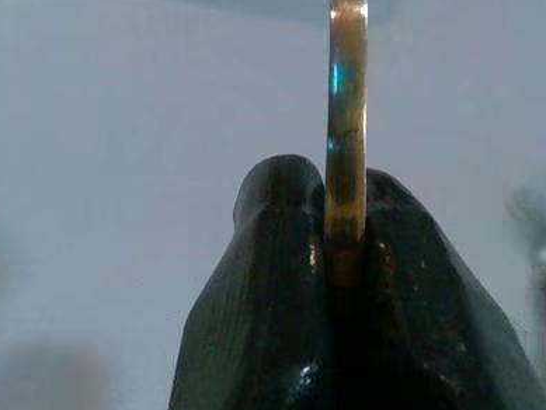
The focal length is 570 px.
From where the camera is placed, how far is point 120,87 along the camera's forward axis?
0.267 meters

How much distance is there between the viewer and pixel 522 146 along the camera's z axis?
0.240 meters

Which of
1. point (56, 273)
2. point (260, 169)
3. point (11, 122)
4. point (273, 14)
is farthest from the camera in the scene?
point (273, 14)

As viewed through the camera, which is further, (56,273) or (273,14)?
(273,14)

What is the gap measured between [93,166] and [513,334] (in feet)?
0.650

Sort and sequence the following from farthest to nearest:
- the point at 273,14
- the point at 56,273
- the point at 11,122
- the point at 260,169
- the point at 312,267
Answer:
the point at 273,14
the point at 11,122
the point at 56,273
the point at 260,169
the point at 312,267

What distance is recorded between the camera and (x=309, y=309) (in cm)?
6.2

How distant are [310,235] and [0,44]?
0.923 feet

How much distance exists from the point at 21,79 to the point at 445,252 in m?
0.257

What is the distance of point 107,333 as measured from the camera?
185 millimetres

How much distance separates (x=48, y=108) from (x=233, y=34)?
103 millimetres

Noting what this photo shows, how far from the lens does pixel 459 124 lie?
25.0 cm

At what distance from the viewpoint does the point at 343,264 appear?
0.244 feet

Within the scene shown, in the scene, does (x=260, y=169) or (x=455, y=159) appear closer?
(x=260, y=169)

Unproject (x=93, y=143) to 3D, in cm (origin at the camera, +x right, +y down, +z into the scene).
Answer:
(-7.7, -2.6, 24.2)

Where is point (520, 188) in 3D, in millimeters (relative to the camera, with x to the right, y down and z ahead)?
(97, -7, 224)

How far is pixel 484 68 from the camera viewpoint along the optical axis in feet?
0.914

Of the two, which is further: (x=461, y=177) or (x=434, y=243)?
(x=461, y=177)

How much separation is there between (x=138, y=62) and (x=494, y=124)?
0.173 m

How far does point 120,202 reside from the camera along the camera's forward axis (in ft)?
0.721

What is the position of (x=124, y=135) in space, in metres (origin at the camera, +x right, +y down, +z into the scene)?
(-0.065, -0.030, 0.245)

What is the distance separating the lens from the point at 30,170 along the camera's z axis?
9.09 inches
